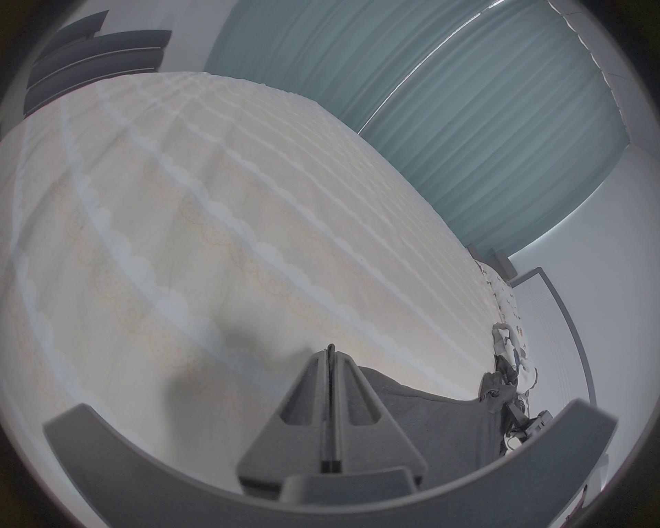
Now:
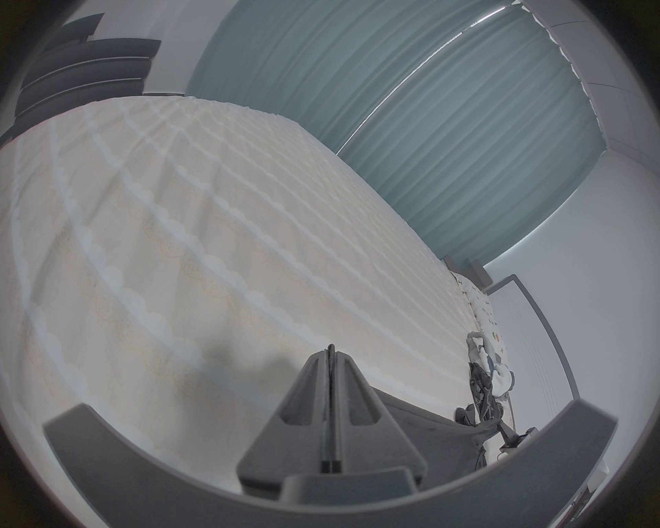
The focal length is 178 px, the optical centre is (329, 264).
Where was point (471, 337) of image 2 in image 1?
[497, 329]
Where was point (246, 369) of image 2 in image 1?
[245, 335]
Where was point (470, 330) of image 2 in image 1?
[494, 321]
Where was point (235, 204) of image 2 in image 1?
[249, 158]
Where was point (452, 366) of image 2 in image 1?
[480, 356]
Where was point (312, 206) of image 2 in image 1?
[334, 171]
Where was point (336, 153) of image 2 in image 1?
[357, 132]
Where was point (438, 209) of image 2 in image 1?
[463, 194]
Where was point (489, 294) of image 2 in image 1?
[513, 286]
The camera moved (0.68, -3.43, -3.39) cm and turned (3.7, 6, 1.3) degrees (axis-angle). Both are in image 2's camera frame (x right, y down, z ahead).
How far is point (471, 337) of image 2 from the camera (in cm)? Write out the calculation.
Match in image 1: (497, 329)
Lens distortion: too large to triangulate
Depth by eye ≈ 59.1 cm
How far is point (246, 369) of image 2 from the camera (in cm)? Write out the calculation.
Match in image 1: (245, 335)
Lens distortion: too large to triangulate
Depth by eye ≈ 12.5 cm
